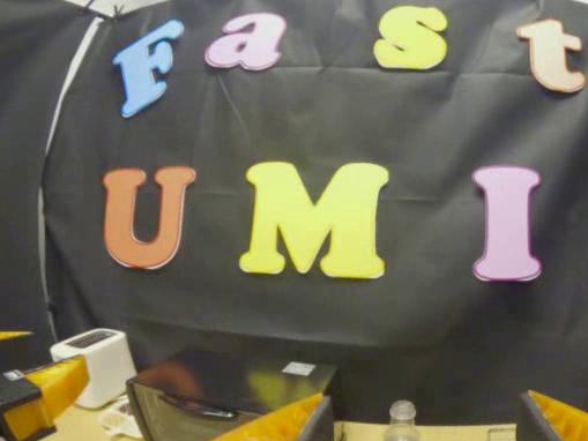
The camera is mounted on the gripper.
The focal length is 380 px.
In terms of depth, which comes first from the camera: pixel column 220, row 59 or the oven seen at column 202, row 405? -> oven seen at column 202, row 405
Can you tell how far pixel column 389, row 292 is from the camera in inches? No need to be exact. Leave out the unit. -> 32
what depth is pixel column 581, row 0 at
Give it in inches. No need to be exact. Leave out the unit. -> 29
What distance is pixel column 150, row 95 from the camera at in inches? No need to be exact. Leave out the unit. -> 39
